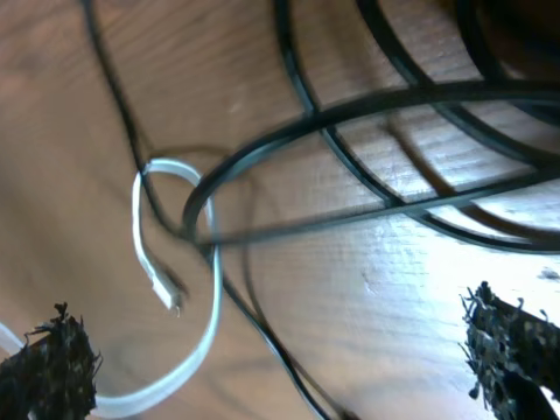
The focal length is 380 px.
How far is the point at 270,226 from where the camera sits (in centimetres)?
17.2

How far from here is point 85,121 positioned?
0.203 m

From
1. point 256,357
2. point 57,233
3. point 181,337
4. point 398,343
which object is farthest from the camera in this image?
point 57,233

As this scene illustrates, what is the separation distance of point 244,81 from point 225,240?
0.262 ft

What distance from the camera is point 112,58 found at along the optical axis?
0.573 feet

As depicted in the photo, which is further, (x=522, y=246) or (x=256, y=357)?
(x=256, y=357)

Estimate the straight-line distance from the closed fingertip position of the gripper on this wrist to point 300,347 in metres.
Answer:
0.109

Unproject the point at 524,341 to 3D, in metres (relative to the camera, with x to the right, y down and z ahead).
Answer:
(0.051, 0.027, 0.080)

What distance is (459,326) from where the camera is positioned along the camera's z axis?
0.484ft

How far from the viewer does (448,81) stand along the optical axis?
11.4 centimetres

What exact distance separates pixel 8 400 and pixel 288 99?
11.9 centimetres

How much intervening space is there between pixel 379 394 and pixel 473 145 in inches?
5.04

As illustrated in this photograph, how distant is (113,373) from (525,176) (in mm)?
352

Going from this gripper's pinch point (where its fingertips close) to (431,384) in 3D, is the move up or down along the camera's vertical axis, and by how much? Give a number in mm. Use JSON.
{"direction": "down", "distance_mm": 41}

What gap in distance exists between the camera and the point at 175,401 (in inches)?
11.70

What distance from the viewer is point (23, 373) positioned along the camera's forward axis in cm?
7.1

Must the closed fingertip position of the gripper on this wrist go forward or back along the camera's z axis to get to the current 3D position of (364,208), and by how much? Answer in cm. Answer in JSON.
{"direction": "forward", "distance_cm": 5.1}

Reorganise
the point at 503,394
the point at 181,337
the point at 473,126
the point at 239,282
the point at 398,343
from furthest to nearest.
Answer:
the point at 181,337 > the point at 239,282 > the point at 398,343 > the point at 473,126 > the point at 503,394

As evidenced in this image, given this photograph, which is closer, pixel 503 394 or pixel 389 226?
pixel 503 394

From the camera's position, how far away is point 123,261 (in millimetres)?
246

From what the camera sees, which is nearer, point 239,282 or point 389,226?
point 389,226

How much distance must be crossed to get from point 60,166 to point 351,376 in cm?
21.1

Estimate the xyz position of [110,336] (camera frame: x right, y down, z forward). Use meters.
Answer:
(-0.139, 0.104, 0.305)

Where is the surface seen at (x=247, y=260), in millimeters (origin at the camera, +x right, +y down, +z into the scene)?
(-16, 25, 188)

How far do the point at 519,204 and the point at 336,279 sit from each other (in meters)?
0.076

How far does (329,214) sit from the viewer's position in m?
0.154

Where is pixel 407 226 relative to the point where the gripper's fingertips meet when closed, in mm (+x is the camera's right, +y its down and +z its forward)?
(50, -28, 45)
